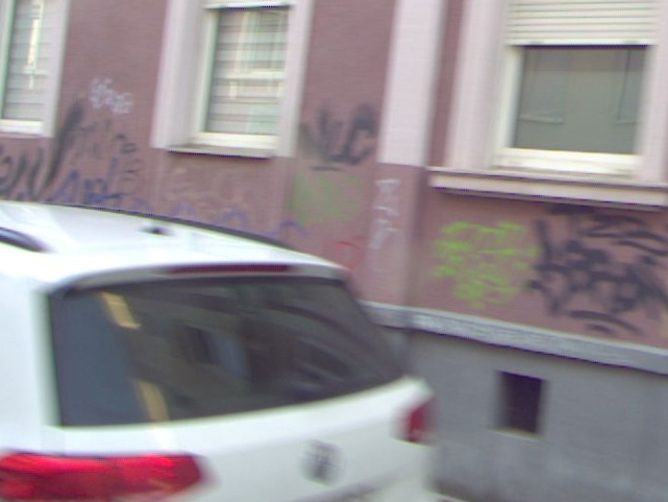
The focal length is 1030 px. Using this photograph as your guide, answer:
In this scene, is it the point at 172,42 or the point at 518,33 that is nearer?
the point at 518,33

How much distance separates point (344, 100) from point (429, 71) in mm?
698

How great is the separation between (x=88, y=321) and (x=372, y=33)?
4.26 m

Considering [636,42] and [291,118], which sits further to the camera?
[291,118]

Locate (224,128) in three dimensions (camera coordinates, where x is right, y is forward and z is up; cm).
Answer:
(-77, 798, 87)

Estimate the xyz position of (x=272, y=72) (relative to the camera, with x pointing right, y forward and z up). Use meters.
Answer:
(-0.41, 7.67, 1.23)

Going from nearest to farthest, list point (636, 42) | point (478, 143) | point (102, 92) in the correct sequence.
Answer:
point (636, 42), point (478, 143), point (102, 92)

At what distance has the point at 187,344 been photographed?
285 centimetres

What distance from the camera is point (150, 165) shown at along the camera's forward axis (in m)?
8.04

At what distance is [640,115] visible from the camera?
565 centimetres

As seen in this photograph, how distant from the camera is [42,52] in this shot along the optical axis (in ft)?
31.5

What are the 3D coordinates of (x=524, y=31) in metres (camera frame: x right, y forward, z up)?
(1.16, 6.19, 1.28)

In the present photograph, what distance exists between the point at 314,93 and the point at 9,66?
4043 millimetres

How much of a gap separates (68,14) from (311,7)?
2661 mm

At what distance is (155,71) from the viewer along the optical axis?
8102 mm

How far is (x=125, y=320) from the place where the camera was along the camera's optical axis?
111 inches

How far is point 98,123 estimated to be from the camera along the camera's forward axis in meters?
8.47

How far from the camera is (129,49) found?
8281mm

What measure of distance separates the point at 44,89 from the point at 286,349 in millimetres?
7048

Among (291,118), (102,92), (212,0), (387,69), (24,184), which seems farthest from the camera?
(24,184)

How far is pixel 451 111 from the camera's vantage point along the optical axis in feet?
20.6

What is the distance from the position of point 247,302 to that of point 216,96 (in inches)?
204

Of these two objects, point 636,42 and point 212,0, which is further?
point 212,0
